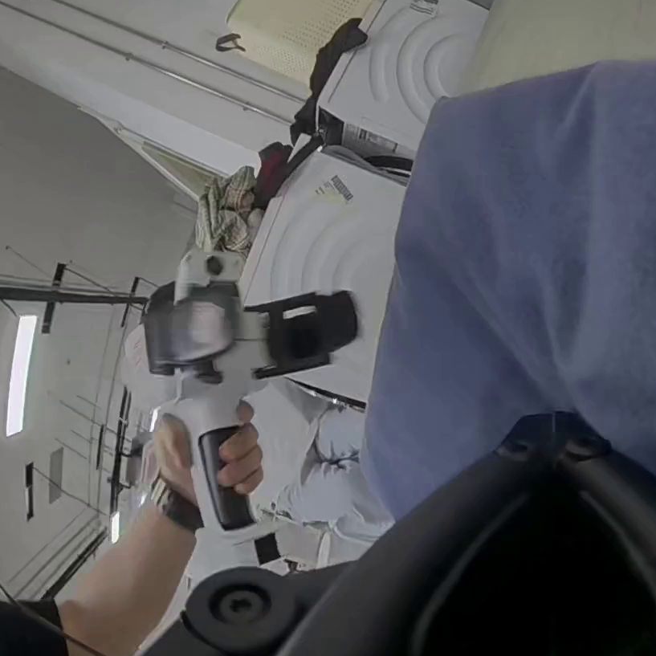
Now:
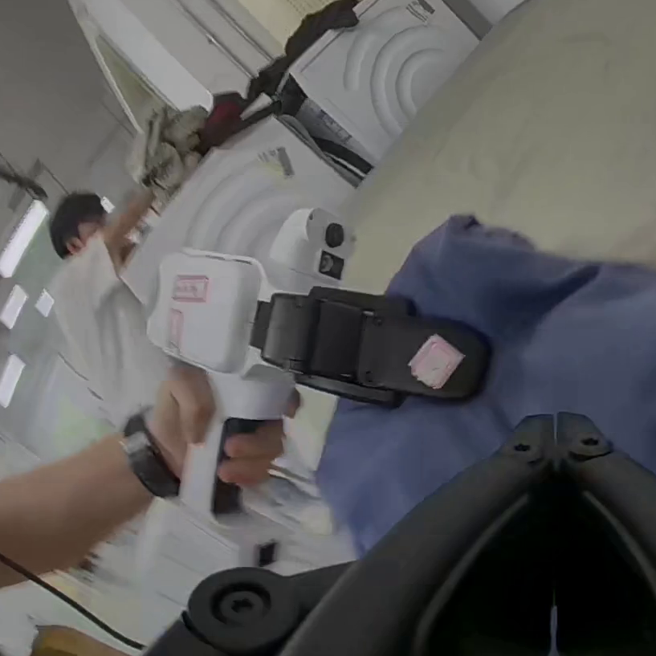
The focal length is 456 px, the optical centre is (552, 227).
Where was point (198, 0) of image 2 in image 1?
[219, 76]
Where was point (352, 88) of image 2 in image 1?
[383, 99]
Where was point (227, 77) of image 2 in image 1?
[271, 133]
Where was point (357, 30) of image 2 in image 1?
[370, 44]
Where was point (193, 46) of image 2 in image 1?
[231, 118]
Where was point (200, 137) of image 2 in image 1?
[255, 194]
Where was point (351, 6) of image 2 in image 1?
[356, 24]
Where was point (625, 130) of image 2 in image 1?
[598, 8]
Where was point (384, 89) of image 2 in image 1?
[414, 89]
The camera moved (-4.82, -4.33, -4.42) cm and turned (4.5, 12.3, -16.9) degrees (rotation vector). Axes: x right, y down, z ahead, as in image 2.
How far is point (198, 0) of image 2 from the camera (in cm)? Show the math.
Match in image 1: (219, 76)
Lens distortion: too large to triangulate
Depth: about 145.7 cm
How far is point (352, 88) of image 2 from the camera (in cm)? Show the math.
Match in image 1: (383, 99)
Lens distortion: too large to triangulate
Depth: about 111.9 cm
